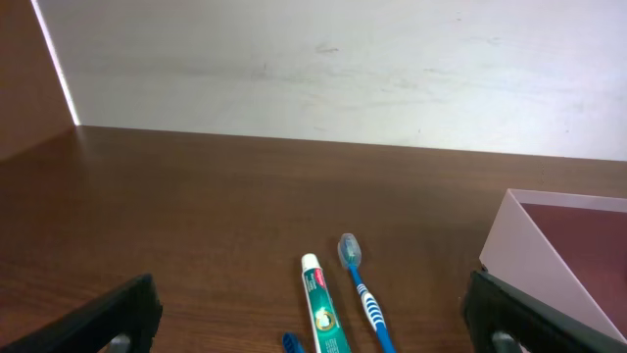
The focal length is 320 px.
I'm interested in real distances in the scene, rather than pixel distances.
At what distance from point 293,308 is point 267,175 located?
255 millimetres

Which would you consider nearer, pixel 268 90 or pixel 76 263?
pixel 76 263

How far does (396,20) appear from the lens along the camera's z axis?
0.515 meters

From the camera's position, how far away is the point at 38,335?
6.1 cm

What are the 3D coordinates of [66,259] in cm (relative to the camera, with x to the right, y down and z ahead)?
(-26.2, 8.6, 33.2)

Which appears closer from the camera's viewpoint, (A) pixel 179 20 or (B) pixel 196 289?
(B) pixel 196 289

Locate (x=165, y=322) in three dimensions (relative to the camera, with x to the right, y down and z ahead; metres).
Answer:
(-0.129, 0.125, 0.272)

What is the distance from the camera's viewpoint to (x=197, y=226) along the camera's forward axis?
0.387 m

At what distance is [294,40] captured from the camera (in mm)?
545

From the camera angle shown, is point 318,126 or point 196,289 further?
point 318,126

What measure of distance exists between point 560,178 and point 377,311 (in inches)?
17.72

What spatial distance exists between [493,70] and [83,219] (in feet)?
2.141

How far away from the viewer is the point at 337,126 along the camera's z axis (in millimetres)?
616

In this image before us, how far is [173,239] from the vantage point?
366mm

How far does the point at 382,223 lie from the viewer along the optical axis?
406 millimetres

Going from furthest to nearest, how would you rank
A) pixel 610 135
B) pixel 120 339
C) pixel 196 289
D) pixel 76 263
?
pixel 610 135, pixel 76 263, pixel 196 289, pixel 120 339

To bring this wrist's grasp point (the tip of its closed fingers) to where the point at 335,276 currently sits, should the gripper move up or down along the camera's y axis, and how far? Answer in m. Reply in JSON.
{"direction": "down", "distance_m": 0.067}

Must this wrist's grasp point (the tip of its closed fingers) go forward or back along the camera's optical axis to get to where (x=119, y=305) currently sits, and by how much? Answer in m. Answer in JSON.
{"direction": "back", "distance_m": 0.019}

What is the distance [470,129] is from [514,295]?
1.920 ft

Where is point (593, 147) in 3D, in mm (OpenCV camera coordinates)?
(522, -56, 588)

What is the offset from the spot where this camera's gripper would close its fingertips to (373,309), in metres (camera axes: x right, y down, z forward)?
(0.053, 0.081, 0.181)

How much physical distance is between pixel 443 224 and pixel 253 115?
0.398m

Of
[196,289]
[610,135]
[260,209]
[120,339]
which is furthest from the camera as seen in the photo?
[610,135]

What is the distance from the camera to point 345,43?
0.540 m

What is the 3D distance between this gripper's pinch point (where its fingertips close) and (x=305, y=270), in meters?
0.216

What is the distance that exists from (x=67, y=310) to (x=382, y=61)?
536 millimetres

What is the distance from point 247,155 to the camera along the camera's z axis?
56.4 cm
